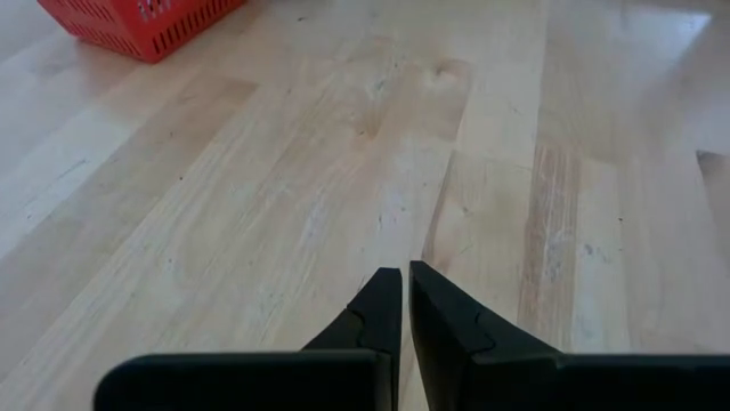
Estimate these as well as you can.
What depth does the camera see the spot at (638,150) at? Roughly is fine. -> about 22 cm
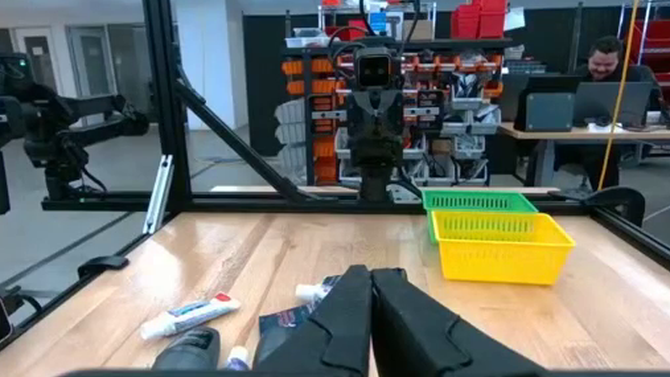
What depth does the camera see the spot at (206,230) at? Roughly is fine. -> about 69 cm
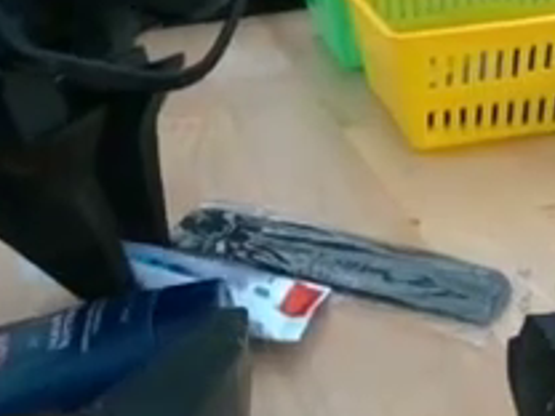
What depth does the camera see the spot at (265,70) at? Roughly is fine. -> about 49 cm
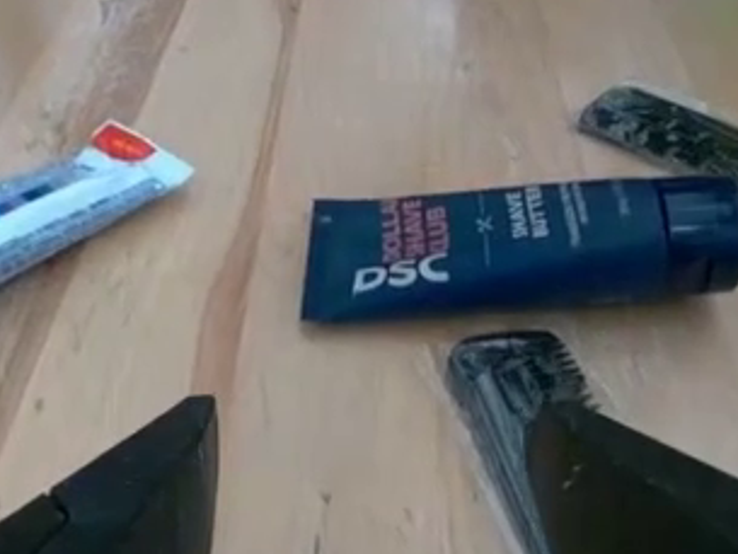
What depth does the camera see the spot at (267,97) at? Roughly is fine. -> about 27 cm
